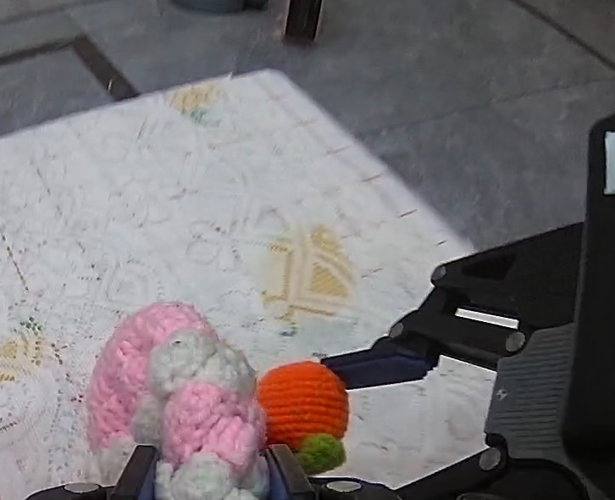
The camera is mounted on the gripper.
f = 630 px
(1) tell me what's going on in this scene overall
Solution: a table with a white patterned cover stands on a grey tiled floor. near the bottom there's a pink and white yarn toy next to a round orange one with a green part. black gripper parts reach in from the right and the bottom edge, close to the toys.
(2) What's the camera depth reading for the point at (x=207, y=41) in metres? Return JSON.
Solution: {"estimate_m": 1.56}
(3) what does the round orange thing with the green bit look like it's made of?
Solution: knitted or crocheted yarn
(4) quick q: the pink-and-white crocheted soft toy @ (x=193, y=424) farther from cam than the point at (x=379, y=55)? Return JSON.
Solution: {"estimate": false}
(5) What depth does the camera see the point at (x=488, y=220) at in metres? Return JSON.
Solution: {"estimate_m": 1.25}
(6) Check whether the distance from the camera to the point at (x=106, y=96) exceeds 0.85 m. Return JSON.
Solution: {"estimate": true}
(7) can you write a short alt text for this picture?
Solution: robot grippers around pink-and-white and orange crocheted toys on a white patterned tablecloth.
